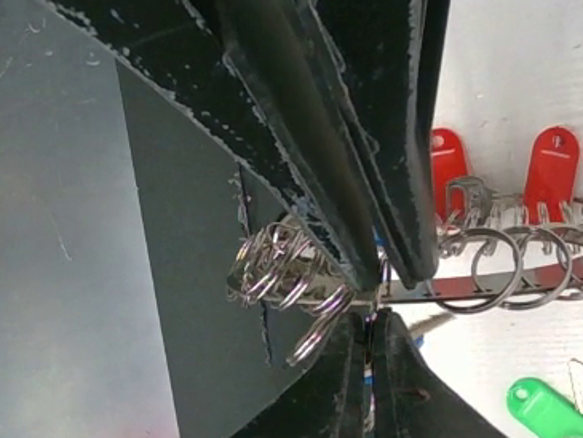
From the camera's point of view, which is nearer: point (449, 416) or point (454, 114)? Reply in plain English. point (449, 416)
How do point (267, 56) and point (103, 408) compare, which is closer to the camera? Reply in plain English. Should be point (267, 56).
What is the distance between point (103, 408) and point (176, 413), measured point to point? Reply in plain English. Somewhere around 54mm.
Work out how far point (198, 211) is from the camera's viewpoint. Reply in plain English. Looks like 389mm.
What distance separates point (176, 413) from the camera? Reply in plain English. It's about 417mm away.
